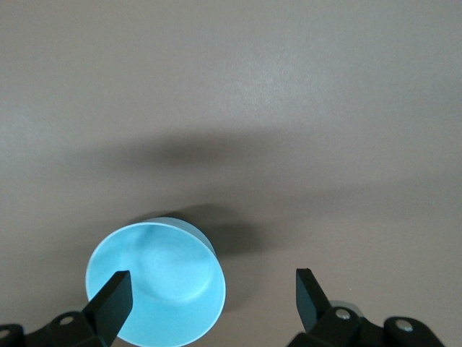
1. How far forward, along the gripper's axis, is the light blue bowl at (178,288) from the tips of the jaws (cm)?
11.2
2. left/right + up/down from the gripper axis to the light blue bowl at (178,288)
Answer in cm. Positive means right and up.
-4.3, -6.9
